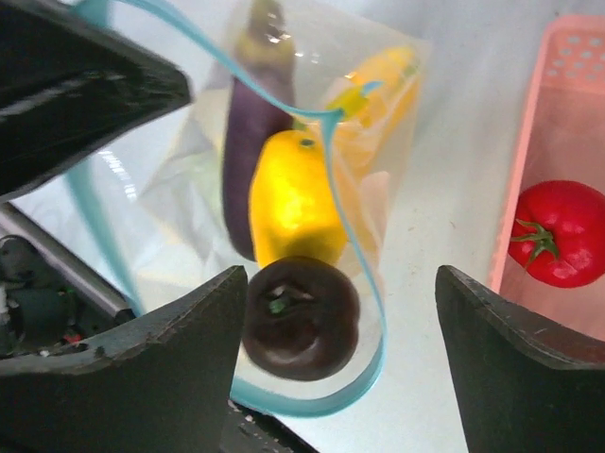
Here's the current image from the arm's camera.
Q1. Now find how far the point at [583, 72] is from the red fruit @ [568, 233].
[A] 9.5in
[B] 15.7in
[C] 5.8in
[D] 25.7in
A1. C

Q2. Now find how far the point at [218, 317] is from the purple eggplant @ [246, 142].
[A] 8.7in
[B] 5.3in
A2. B

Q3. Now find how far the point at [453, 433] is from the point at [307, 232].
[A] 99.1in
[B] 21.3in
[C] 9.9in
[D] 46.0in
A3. C

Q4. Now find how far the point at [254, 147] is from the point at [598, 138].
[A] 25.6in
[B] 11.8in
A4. B

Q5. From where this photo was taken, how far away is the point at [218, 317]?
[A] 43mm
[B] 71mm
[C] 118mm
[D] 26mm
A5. C

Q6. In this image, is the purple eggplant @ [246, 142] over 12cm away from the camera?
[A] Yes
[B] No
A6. A

